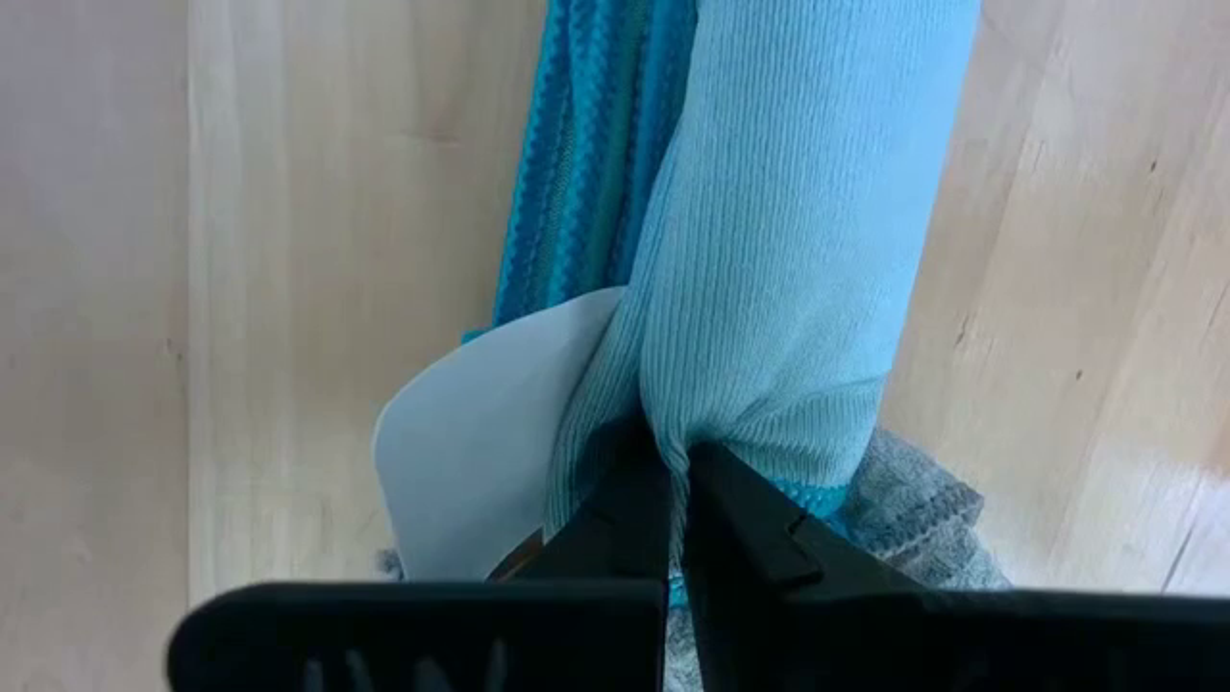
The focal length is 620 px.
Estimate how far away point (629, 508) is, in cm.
7.3
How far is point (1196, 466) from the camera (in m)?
0.164
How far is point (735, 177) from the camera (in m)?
0.082
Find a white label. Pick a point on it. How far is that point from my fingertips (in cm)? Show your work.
Where the fingertips would meet: at (678, 461), depth ≈ 11.0 cm
White label: at (481, 443), depth ≈ 9.2 cm
Forward = object depth - fingertip depth = 9.2 - 11.0 = -1.8 cm
Right of the fingertips ≈ -3.1 cm
Down from the fingertips ≈ -0.6 cm
Distance = √(forward² + right² + down²) = √((-1.8)² + (-3.1)² + (-0.6)²) = 3.6 cm
